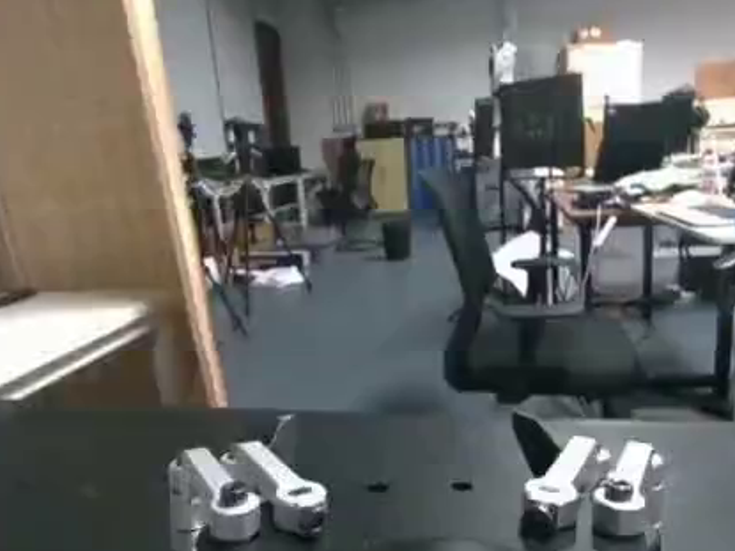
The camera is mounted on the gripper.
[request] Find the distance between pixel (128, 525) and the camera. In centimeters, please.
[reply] 47.0 centimeters
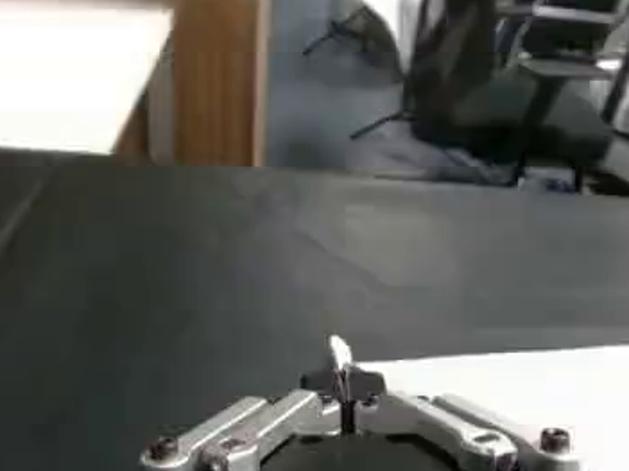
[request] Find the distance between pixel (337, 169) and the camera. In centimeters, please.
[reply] 232.7 centimeters
